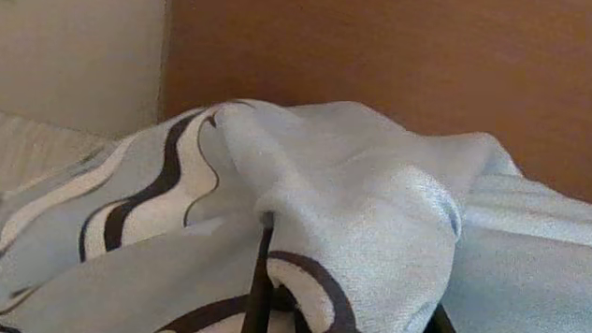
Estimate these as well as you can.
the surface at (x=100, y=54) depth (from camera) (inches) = 22.6
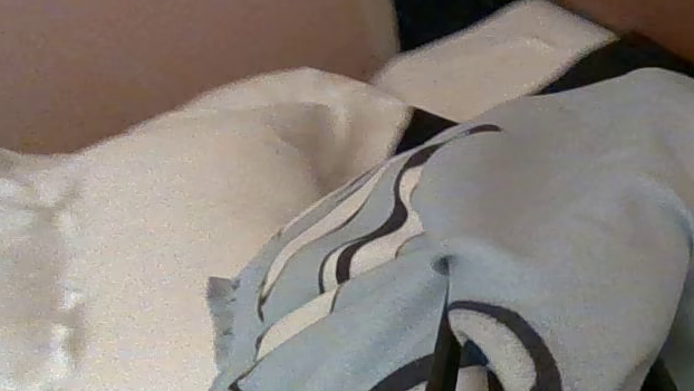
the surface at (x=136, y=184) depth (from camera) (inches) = 40.0
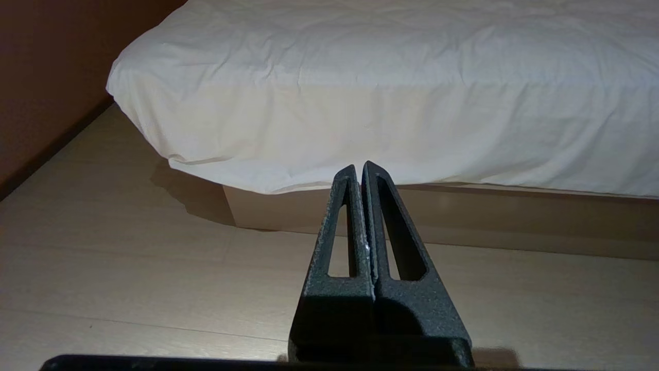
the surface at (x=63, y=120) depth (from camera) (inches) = 54.3
